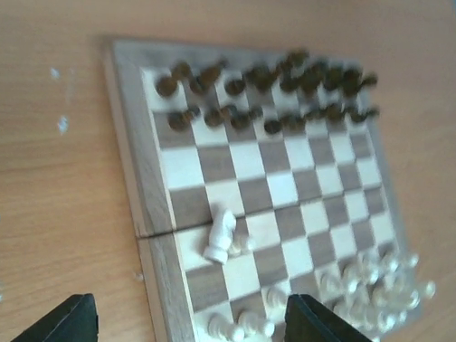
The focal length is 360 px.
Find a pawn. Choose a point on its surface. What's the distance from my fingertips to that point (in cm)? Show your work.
Where the fingertips would meet: pixel (192, 315), depth ≈ 9.5 cm
Pawn: pixel (253, 324), depth ≈ 24.9 cm
Forward = object depth - fingertip depth = 24.9 - 9.5 = 15.4 cm
Right of the fingertips ≈ 4.5 cm
Down from the fingertips ≈ 6.2 cm
Distance = √(forward² + right² + down²) = √(15.4² + 4.5² + 6.2²) = 17.2 cm
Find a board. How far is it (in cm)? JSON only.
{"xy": [310, 191], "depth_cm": 32.1}
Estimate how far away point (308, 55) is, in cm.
27.2
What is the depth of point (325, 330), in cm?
7.0
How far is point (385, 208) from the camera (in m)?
0.370
